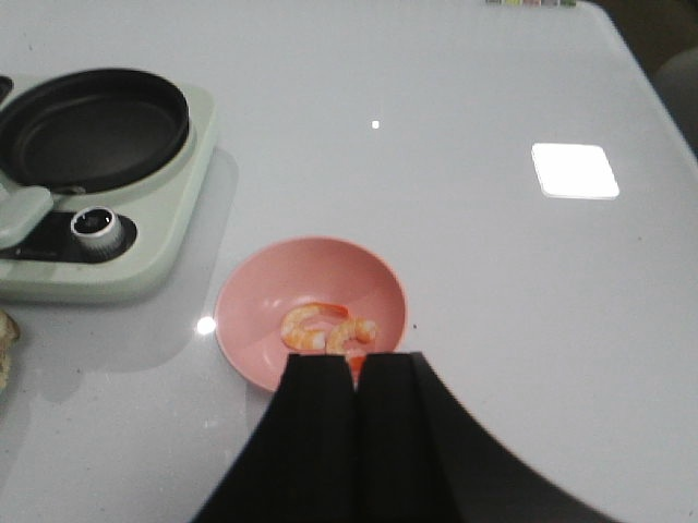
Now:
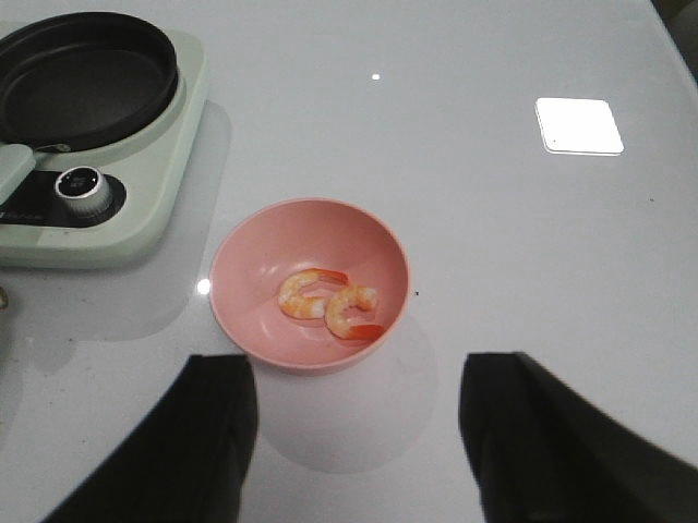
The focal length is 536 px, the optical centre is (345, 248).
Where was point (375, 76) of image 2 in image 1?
[375, 124]
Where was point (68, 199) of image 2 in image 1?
[82, 237]
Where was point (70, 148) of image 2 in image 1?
[85, 190]
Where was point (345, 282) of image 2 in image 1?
[345, 316]
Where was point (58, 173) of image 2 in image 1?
[74, 213]
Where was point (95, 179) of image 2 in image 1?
[109, 218]
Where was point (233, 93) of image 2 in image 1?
[241, 139]
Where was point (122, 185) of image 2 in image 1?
[134, 224]
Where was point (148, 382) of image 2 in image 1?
[153, 414]
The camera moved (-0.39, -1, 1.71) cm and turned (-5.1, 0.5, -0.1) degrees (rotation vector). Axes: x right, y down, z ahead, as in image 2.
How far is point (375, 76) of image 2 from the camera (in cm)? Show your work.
Match in image 1: (375, 124)
Lens distortion: small
Without the rotation = (375, 124) rotated by (5.1, -0.5, 0.1) degrees = (371, 73)
Disparity in x = 371 - 375 = -4 px, too small to triangulate
Depth by eye ≈ 57.4 cm
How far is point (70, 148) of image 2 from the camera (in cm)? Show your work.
Match in image 1: (85, 190)
Lens distortion: small
Without the rotation = (85, 190) rotated by (5.1, -0.5, 0.1) degrees = (76, 140)
Disparity in y = 140 - 148 = -8 px, too small to triangulate
Depth by eye ≈ 41.1 cm
